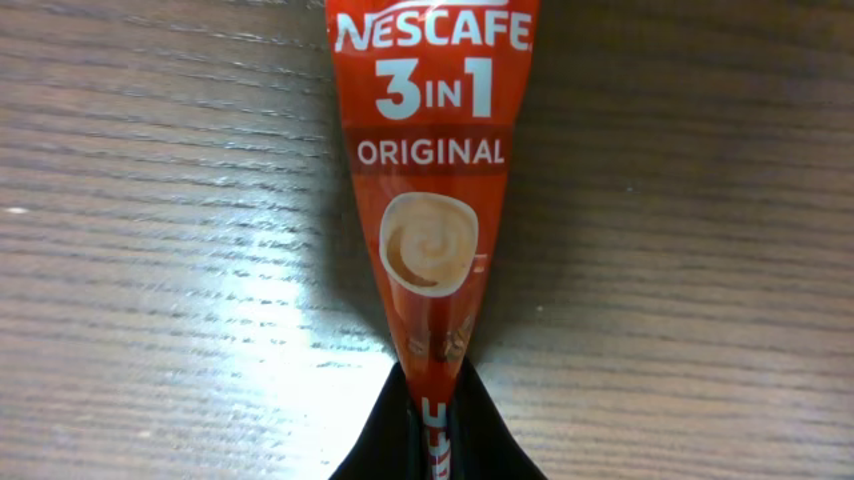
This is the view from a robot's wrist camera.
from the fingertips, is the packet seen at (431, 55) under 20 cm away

yep

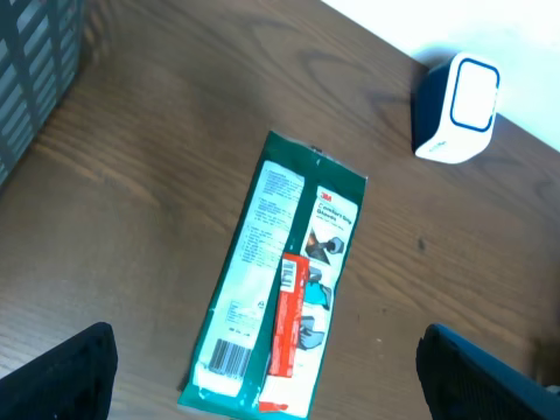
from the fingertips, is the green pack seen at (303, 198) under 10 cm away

nope

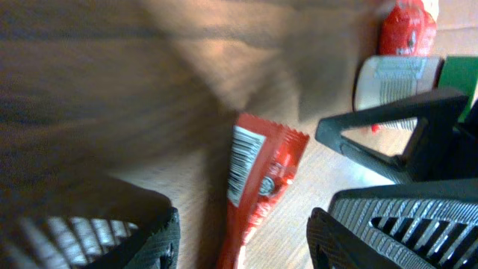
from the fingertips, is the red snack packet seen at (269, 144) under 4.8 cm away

yep

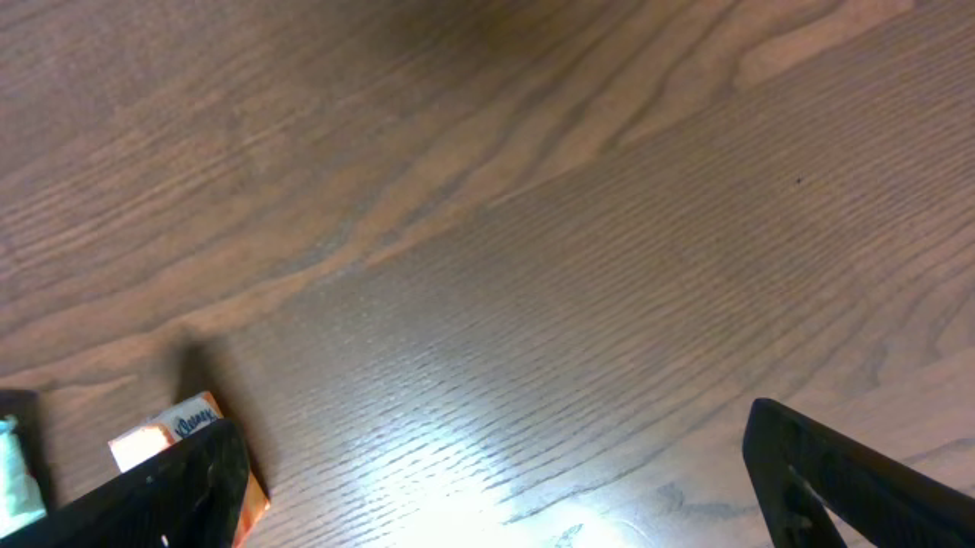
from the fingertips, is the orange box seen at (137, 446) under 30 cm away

yep

